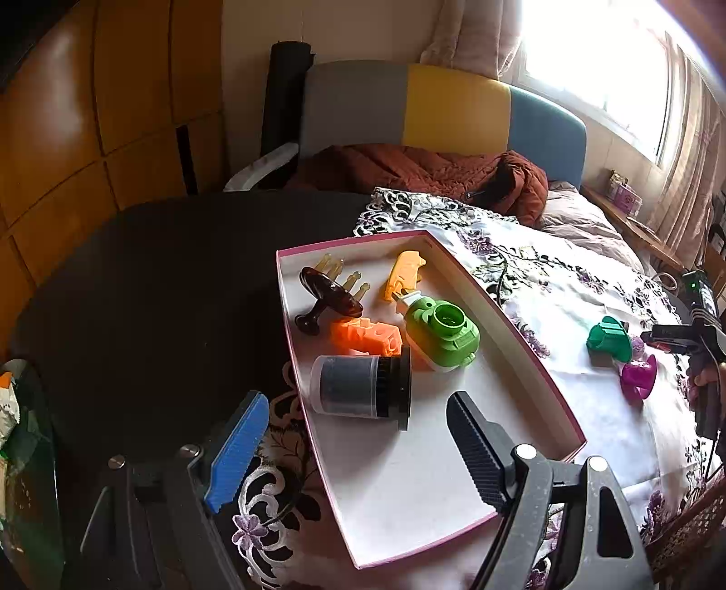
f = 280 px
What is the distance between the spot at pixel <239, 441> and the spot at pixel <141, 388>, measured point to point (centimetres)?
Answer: 21.2
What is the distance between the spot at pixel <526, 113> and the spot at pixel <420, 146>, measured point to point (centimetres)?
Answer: 46.1
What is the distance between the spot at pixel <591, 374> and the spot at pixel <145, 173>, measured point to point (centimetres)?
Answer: 127.8
